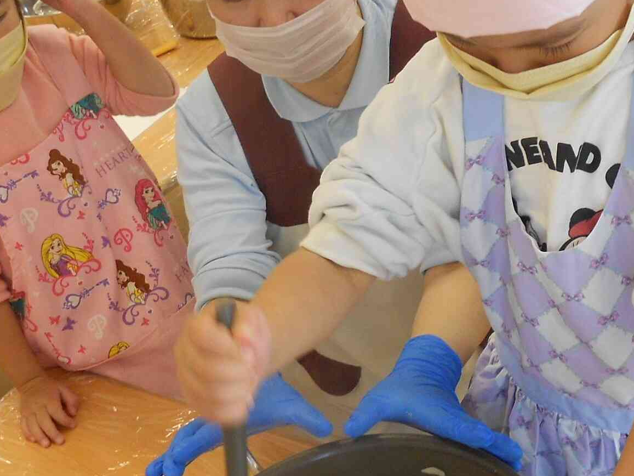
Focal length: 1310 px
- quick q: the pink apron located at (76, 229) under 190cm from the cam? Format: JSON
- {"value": true}
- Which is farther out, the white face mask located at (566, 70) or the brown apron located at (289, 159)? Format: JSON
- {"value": "brown apron"}
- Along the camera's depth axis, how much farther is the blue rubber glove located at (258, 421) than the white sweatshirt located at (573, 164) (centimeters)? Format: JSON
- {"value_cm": 15}
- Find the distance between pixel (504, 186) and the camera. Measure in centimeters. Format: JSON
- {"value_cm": 101}
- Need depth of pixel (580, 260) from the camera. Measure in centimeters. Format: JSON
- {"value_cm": 98}
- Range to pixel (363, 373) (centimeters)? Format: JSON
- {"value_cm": 148}
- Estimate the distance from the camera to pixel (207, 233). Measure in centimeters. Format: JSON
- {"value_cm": 130}
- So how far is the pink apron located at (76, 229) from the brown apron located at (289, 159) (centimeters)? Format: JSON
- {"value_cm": 28}
